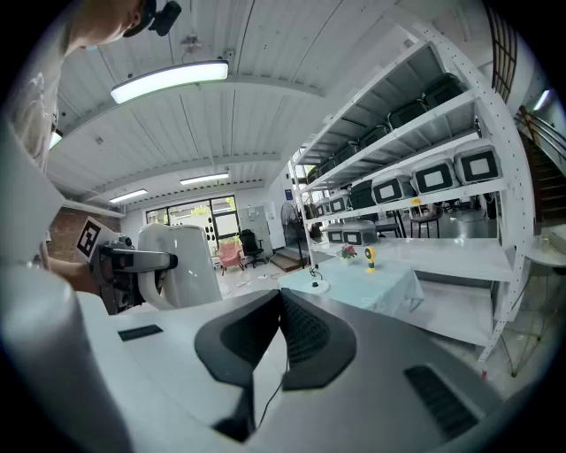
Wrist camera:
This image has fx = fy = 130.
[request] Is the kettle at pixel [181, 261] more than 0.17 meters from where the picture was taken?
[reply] Yes
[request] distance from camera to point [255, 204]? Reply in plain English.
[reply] 5.26 meters.
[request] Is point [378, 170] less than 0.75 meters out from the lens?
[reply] No
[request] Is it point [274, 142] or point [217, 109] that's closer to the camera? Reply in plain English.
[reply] Point [217, 109], it seems.
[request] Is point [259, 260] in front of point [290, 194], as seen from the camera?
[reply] Yes
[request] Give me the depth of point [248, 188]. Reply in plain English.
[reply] 5.33 meters or so.
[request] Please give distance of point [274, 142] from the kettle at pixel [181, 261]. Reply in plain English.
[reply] My estimate is 3.41 meters.
